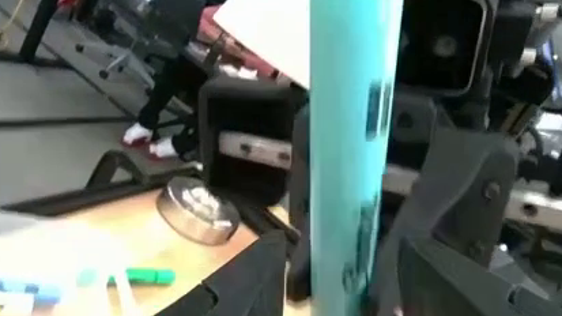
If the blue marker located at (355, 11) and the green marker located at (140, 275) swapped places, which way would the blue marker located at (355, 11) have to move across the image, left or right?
Left
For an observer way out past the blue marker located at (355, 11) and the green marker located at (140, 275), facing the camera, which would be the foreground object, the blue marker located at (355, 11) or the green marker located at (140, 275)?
The green marker
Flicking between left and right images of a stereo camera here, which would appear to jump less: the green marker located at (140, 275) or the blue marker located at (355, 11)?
The green marker
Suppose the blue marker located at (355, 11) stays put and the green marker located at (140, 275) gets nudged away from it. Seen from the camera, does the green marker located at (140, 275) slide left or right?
Left
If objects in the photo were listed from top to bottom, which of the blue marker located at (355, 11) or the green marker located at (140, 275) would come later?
The green marker
